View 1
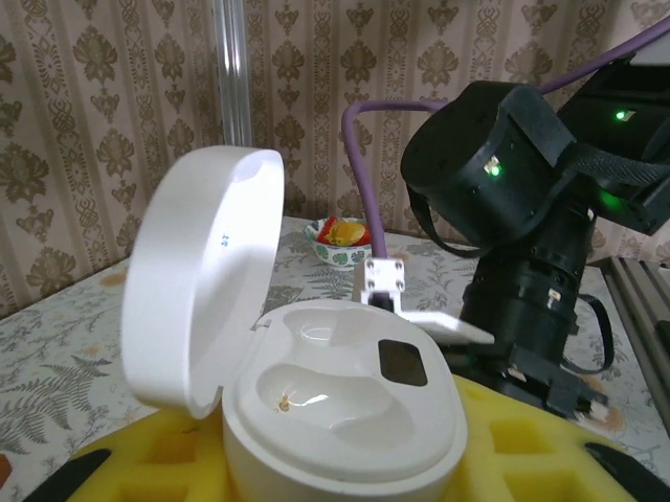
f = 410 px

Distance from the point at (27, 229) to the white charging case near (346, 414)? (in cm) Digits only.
60.6
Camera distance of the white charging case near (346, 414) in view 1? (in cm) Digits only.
6.2
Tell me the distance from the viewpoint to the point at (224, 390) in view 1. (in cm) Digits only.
6.3
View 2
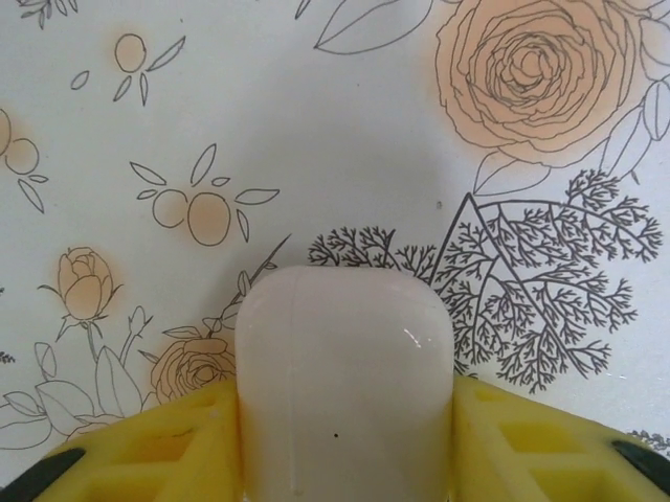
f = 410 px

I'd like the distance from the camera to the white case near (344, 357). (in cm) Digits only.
7.5
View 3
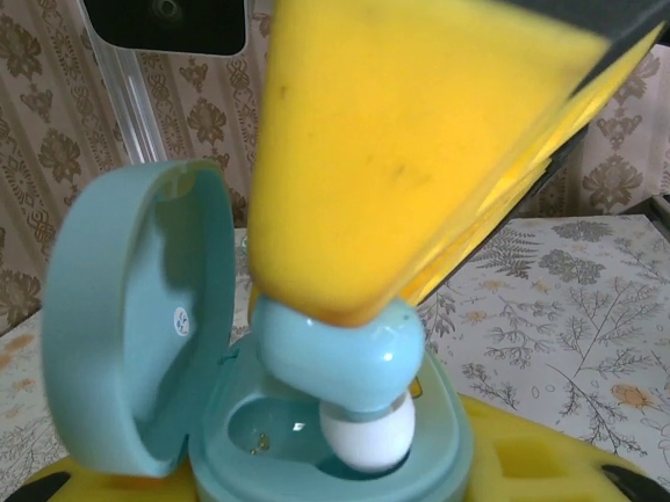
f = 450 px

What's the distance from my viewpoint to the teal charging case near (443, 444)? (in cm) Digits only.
5.6
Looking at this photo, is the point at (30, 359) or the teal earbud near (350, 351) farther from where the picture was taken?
point at (30, 359)
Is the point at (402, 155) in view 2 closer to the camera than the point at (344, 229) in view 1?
yes
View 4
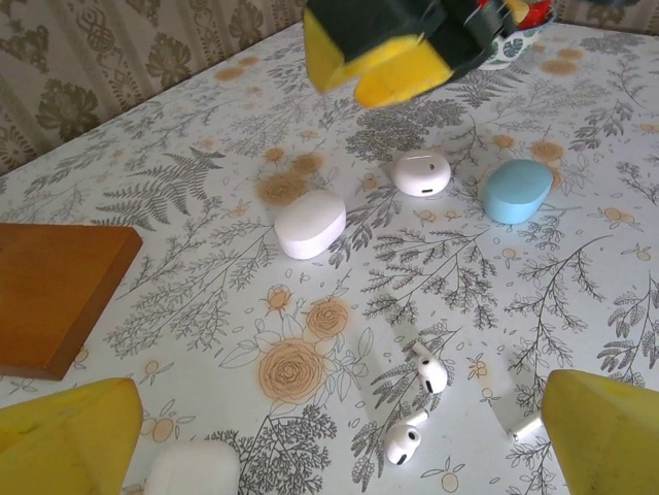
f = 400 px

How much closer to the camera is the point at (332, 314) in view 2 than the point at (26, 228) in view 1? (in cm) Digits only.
43.9
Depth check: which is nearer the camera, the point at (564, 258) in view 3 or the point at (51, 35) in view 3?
point at (564, 258) in view 3
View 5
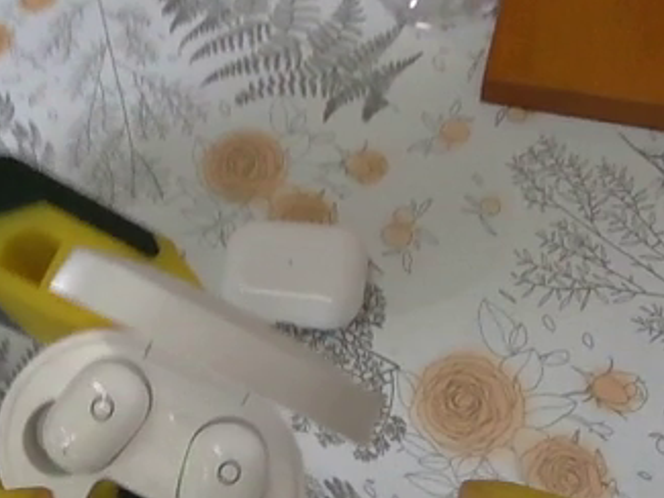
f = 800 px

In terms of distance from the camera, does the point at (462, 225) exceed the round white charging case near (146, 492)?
yes
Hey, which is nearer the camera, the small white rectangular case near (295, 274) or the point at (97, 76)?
small white rectangular case near (295, 274)
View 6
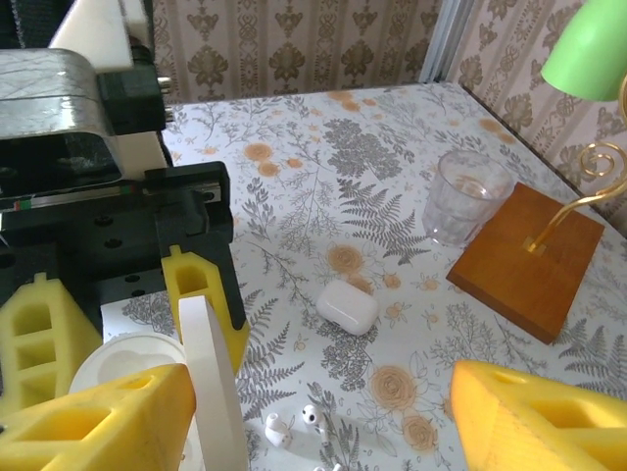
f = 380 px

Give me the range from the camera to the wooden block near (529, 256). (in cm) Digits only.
44.3
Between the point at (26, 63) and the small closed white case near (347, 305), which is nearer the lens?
point at (26, 63)
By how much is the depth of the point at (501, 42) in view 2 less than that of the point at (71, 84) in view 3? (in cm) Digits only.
53.6
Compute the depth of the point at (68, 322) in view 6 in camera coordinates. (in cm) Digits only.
12.9
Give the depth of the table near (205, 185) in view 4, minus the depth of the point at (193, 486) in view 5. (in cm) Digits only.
23.2
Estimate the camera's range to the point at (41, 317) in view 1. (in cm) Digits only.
49.4
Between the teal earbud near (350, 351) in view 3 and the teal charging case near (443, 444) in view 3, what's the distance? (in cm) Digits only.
1.9
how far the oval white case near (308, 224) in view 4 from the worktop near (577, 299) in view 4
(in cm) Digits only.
18.5
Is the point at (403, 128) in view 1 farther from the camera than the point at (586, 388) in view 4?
yes
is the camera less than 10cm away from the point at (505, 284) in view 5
no
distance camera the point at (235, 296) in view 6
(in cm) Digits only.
14.5
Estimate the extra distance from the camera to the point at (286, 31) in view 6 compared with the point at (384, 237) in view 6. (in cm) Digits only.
19.8
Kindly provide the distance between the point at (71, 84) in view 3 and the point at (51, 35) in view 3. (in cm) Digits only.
6.2
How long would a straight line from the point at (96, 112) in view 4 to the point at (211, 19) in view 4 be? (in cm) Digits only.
20.3
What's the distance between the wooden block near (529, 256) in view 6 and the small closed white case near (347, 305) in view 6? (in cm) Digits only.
23.4
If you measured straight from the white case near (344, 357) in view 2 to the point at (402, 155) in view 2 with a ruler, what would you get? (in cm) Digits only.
4.4
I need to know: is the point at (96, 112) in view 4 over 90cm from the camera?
no
